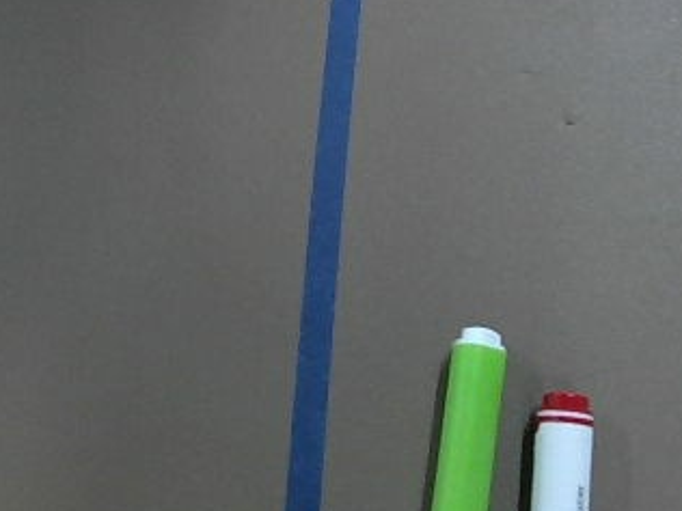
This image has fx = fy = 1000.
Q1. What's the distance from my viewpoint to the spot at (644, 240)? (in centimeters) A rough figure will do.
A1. 30 cm

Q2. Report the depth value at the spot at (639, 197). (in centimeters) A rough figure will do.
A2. 30 cm

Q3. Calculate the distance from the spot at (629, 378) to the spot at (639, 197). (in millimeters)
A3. 56 mm

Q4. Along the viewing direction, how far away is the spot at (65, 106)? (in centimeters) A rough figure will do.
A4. 33 cm

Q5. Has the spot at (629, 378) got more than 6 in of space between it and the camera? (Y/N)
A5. Y

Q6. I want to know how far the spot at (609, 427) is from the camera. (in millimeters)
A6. 286 mm

